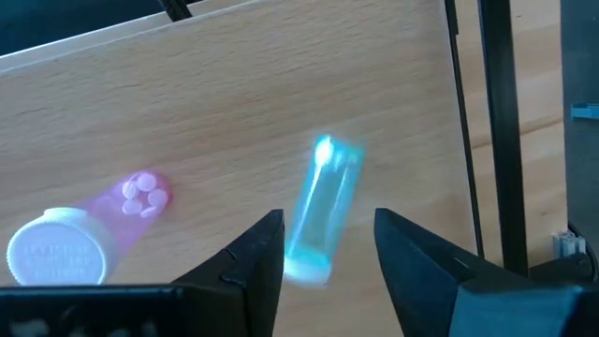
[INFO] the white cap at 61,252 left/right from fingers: 8.0 centimeters to the left
